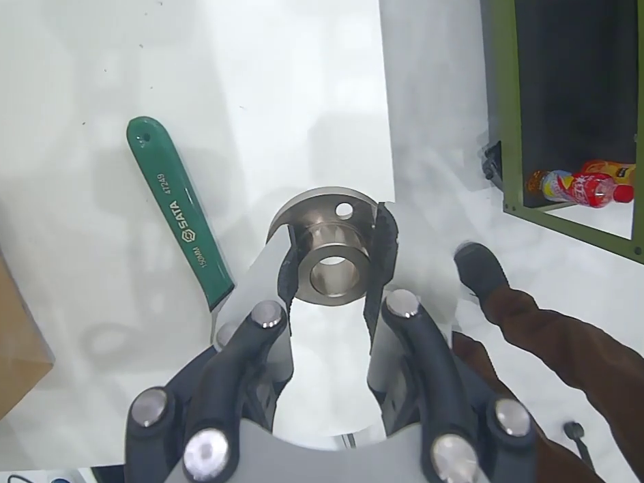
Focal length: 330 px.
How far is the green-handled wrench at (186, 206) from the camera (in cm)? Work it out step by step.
Physical span: about 2.0 cm
Edges: (165, 217), (198, 201)
Span in pixels = sqrt((198 - 165)^2 + (217 - 201)^2) = 37 px
Depth = focal length * physical span / span in pixels = 330 * 2.0 / 37 = 17.8 cm
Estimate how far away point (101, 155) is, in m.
0.179
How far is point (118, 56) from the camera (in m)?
0.165
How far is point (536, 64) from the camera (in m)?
0.629
